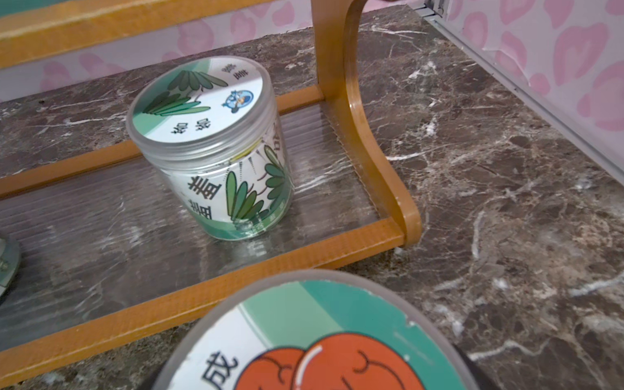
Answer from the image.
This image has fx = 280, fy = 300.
Prompt: is the orange fruit lid seen at [316, 369] closer than 81 millimeters to the camera
Return a boolean.
Response: True

Prompt: Distance of the spot at [449, 93] from the lens in millimetres?
Response: 312

Prompt: From this vantage point, how far off is the spot at [607, 252] in millimetres?
Response: 191

